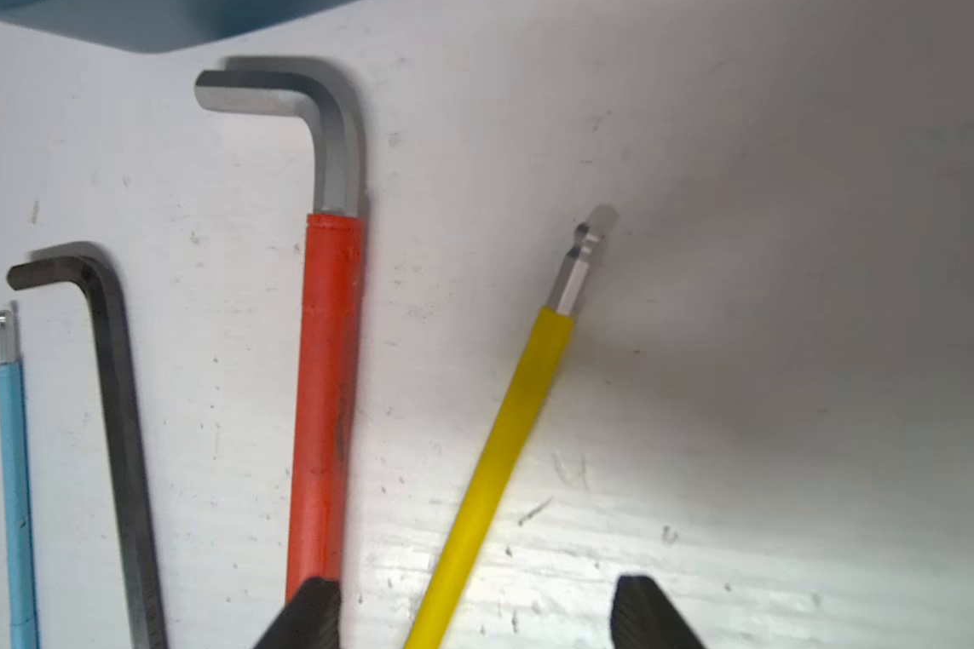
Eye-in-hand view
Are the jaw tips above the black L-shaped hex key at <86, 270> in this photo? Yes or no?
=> no
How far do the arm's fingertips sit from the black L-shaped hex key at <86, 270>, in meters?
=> 0.158 m
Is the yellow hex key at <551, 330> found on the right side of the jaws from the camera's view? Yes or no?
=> yes
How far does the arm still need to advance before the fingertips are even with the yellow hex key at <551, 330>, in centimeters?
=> 5.1 cm
